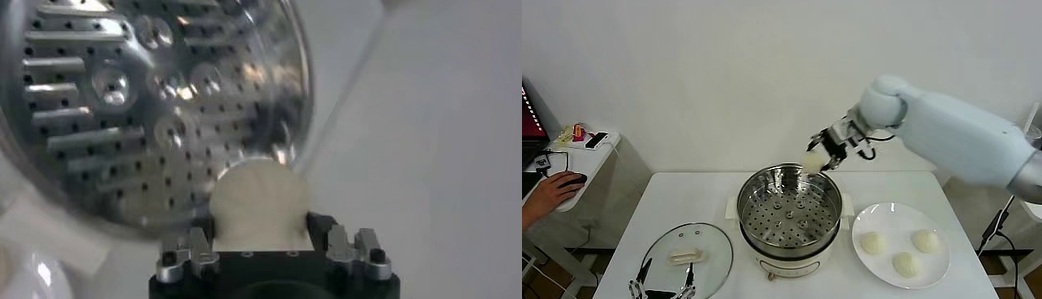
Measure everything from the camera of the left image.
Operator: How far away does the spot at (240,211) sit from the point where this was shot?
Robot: Around 0.228 m.
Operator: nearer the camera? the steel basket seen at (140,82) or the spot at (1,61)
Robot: The spot at (1,61).
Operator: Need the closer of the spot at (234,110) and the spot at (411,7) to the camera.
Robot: The spot at (234,110).
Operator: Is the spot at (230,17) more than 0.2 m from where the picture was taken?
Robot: Yes.
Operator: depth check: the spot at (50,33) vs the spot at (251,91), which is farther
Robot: The spot at (251,91).
